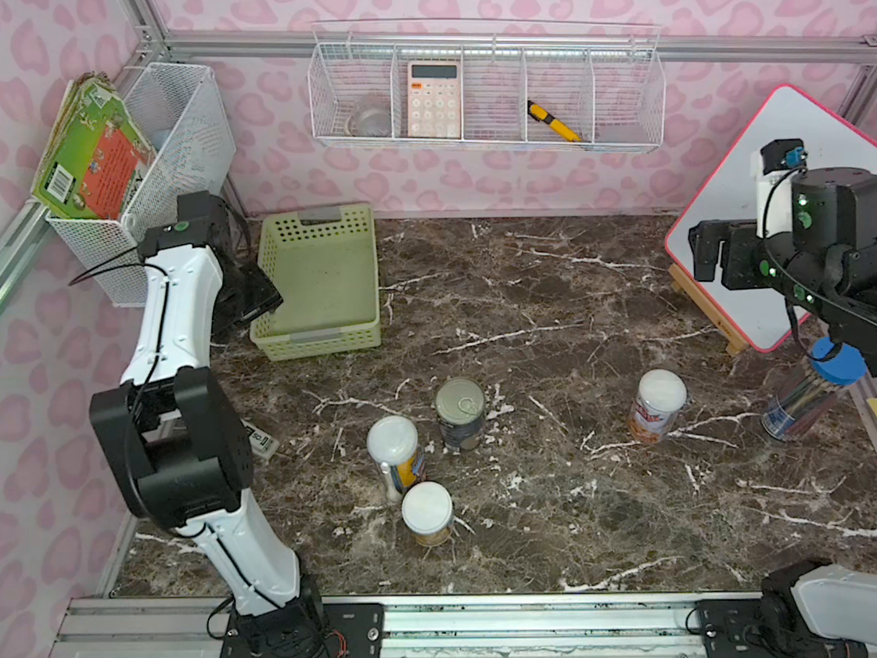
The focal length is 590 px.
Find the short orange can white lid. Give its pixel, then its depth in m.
(427, 505), 0.787 m
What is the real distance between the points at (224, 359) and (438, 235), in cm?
45.9
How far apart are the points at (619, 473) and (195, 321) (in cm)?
63.8
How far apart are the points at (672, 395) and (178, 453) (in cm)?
63.2
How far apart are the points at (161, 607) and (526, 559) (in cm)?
49.4
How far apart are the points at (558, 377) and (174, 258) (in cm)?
62.1
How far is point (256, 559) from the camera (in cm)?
58.1
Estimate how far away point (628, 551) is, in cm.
81.7
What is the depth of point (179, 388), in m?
0.486
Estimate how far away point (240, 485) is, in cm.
51.8
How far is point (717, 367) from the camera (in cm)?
100.3
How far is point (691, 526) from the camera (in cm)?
83.6
